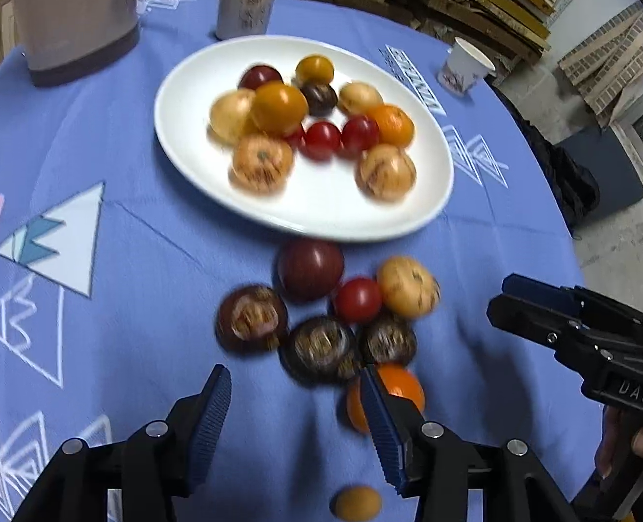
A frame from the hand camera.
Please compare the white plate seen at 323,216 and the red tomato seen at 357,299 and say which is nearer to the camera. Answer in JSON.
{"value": "red tomato"}
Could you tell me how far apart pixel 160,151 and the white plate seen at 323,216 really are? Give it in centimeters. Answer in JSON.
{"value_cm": 13.9}
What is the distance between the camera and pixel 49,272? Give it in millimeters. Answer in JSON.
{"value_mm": 144}
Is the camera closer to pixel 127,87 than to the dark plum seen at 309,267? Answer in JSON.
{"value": false}
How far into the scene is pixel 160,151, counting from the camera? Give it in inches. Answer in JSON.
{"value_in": 8.0}
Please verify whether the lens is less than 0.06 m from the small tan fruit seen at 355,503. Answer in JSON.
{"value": false}
